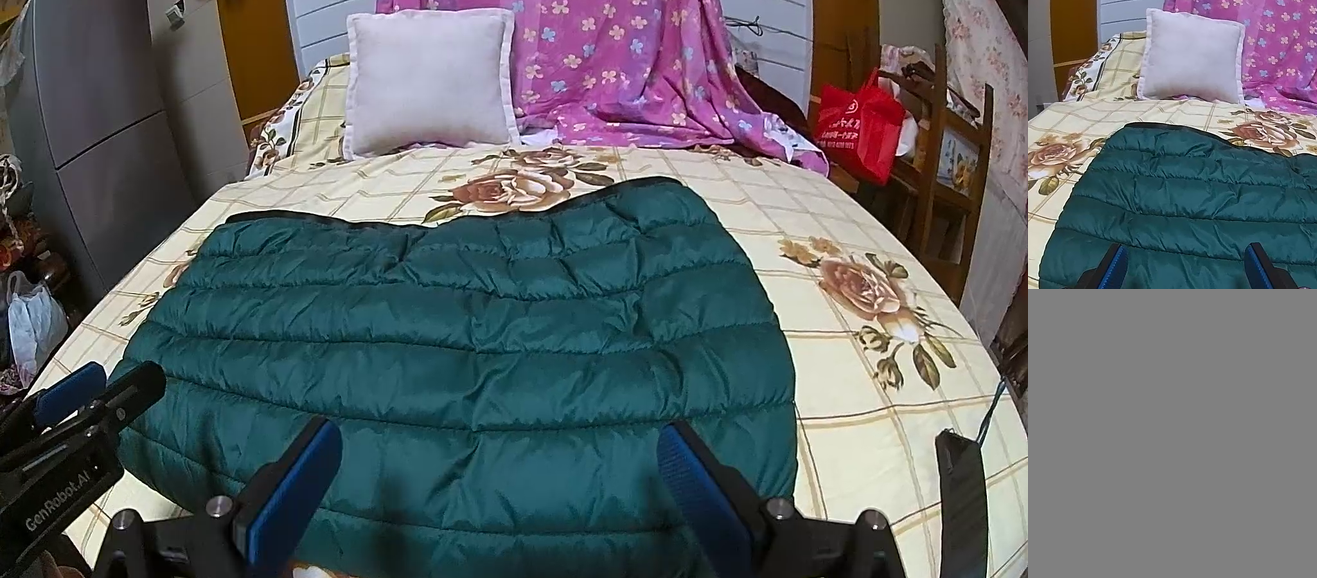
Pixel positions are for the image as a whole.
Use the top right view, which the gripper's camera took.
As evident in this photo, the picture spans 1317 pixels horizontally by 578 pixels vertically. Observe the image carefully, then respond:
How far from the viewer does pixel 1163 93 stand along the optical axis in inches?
34.66

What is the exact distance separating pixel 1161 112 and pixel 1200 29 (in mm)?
421

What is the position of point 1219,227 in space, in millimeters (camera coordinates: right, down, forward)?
(37, 64, 172)

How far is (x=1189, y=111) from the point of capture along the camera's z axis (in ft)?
2.288

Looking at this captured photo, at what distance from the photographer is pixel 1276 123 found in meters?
0.637

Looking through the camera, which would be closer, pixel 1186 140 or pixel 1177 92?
pixel 1186 140

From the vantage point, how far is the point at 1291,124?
64.3 centimetres

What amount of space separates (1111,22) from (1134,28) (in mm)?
144

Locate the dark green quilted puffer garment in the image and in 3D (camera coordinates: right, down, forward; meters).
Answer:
[1226,220], at (0.043, 0.061, 0.179)

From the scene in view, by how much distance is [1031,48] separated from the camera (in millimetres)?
1298

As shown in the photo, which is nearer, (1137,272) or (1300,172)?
(1137,272)

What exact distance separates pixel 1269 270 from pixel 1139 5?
1.332 m

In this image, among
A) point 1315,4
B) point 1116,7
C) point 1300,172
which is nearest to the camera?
point 1300,172

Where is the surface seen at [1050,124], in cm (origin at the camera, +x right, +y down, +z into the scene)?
(-35.2, -7.1, 62.2)

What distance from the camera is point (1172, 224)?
0.586 feet

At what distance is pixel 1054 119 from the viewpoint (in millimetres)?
642

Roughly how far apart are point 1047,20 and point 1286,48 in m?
1.350

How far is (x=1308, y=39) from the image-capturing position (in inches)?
34.92
